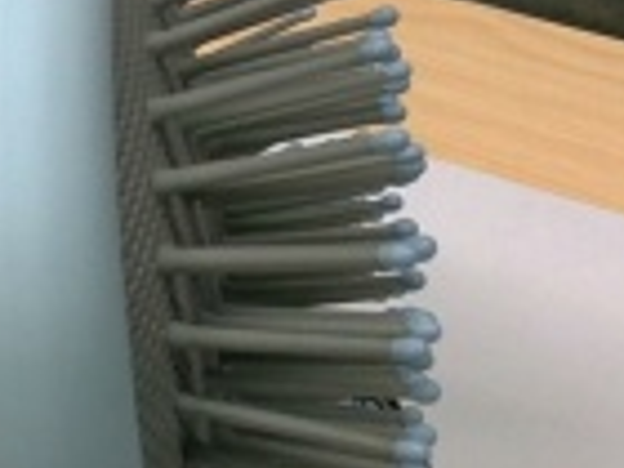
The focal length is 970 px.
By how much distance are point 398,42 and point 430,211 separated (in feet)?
0.318

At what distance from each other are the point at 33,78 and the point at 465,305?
255mm

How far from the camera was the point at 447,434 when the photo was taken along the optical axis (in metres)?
0.290

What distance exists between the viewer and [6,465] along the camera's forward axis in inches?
2.65

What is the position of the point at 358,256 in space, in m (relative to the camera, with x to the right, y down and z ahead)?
(0.004, 0.002, 0.090)

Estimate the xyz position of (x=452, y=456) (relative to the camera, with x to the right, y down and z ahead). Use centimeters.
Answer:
(3.7, 6.0, 28.6)

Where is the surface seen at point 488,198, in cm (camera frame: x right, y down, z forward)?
(5.6, -1.3, 33.3)

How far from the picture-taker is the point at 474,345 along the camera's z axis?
30.4cm

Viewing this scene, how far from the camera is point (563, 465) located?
288 mm

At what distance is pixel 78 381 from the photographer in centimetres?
6.7

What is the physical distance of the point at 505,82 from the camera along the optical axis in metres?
0.386

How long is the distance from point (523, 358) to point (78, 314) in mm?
250

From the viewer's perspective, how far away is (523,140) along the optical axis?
37.1cm

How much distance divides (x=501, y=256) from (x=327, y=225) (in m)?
0.237

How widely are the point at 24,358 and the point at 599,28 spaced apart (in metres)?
1.298

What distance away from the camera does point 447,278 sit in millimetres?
316

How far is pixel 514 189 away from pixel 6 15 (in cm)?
28.0

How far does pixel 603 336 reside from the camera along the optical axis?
309 mm
